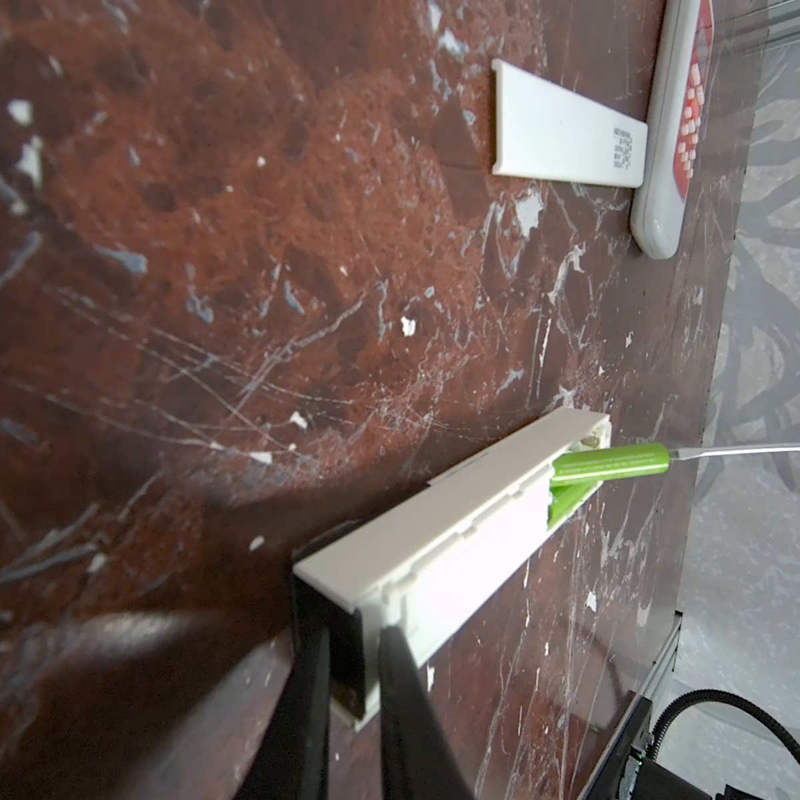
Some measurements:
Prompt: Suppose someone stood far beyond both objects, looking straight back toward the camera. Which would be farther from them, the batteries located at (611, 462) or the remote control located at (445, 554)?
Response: the remote control

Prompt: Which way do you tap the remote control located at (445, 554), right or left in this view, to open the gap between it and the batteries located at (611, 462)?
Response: left

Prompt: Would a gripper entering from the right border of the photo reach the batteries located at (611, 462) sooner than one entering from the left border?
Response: yes

